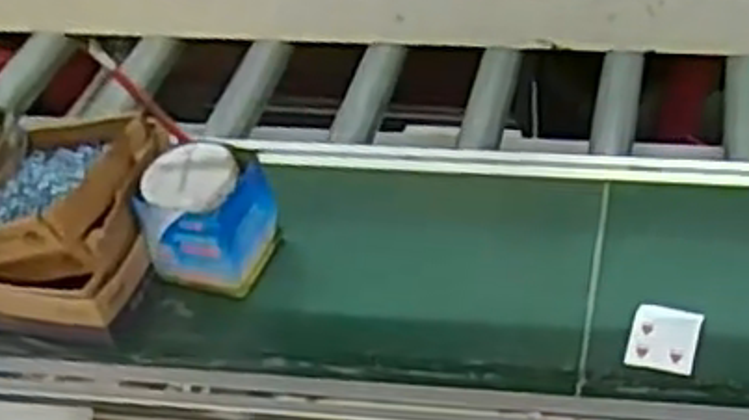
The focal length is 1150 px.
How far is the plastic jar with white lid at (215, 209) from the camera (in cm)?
107.5
